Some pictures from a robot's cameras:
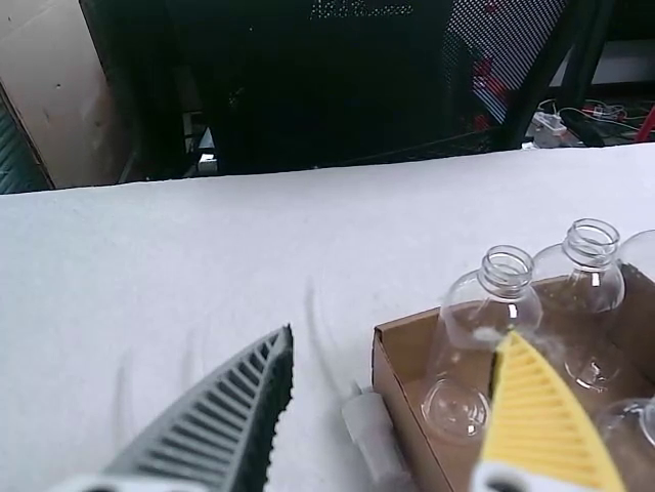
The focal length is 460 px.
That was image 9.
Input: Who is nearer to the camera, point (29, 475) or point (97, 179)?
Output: Point (29, 475) sits closer.
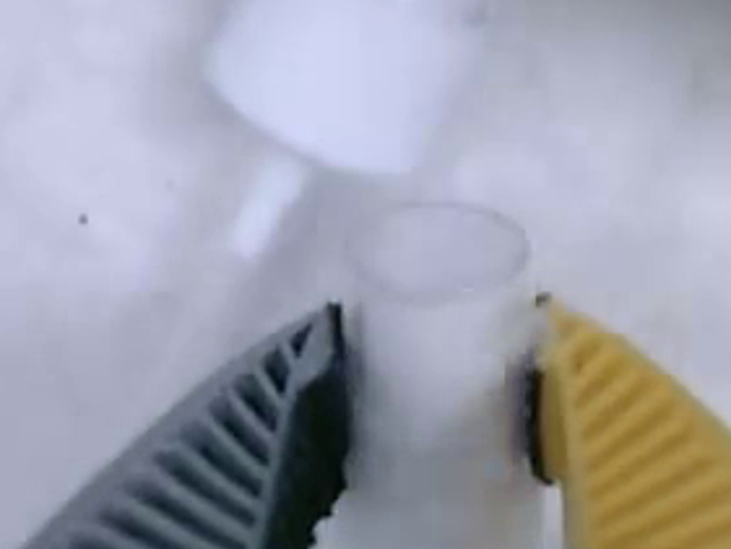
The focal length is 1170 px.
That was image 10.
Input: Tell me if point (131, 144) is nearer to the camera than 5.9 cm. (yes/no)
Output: No
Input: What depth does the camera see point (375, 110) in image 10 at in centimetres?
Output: The depth is 12.9 cm.
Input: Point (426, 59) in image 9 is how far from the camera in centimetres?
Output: Roughly 55.4 cm.
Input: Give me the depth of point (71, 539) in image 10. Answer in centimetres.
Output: 9.9 cm from the camera.
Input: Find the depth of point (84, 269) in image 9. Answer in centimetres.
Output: Around 39.2 cm.
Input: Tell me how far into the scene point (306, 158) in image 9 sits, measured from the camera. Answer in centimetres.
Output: It's roughly 64.8 cm from the lens.
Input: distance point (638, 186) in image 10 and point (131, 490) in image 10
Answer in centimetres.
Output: 6.5 cm or so.
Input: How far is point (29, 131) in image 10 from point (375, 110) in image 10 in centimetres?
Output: I get 4.0 cm.
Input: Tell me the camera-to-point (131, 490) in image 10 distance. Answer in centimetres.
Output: It's about 10.4 cm away.
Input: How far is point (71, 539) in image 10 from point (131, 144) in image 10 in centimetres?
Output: It's about 5.2 cm.
